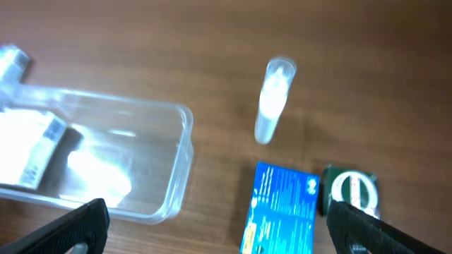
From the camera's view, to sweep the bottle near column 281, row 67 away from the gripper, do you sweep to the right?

yes

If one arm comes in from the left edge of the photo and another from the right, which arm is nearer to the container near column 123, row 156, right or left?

left

